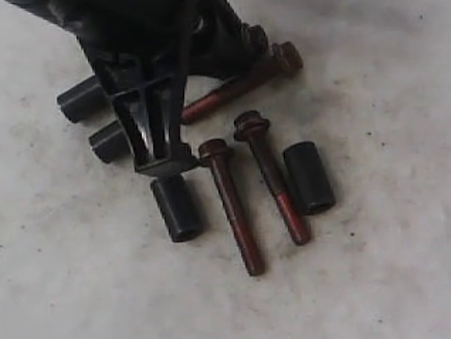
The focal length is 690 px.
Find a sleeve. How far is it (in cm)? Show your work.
Position in the image: (307, 179)
Opposite edges: (295, 143), (320, 213)
Span in pixels = √((320 − 295)² + (213 − 143)²) = 74 px
Real span ≈ 3.7 cm
Distance = focal length × real span / span in pixels = 690 × 3.7 / 74 = 34.5 cm
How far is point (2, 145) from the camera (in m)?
0.414
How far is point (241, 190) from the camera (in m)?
0.367
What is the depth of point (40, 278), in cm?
38.9
